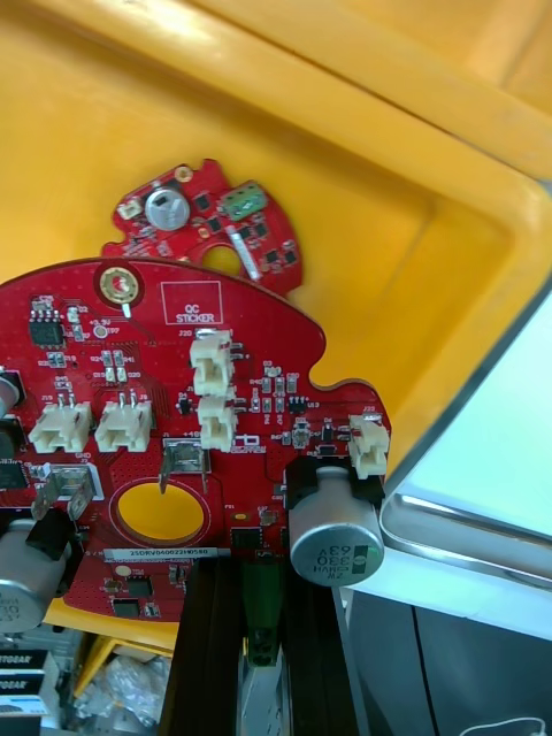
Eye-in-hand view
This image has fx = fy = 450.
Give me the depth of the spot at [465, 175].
13.5cm
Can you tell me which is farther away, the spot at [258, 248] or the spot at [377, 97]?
the spot at [258, 248]
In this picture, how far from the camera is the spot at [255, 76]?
12.2cm
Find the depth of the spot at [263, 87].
12.3cm
